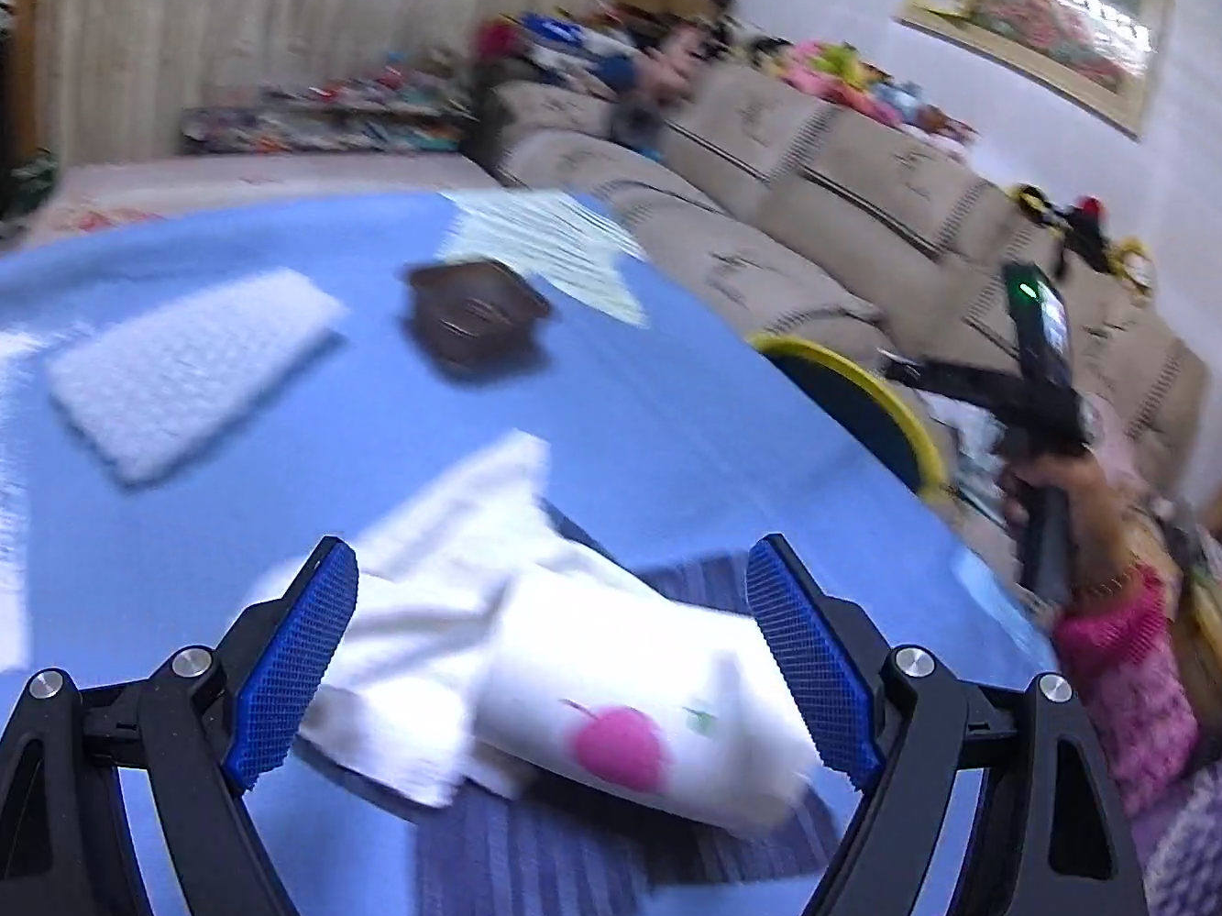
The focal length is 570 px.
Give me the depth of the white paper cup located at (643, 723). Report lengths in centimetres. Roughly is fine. 12
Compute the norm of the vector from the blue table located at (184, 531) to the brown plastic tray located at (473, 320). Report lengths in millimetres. 171
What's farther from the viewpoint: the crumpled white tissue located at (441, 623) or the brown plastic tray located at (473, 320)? brown plastic tray
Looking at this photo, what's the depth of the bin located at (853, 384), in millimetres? 544
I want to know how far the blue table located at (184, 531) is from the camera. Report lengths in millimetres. 172
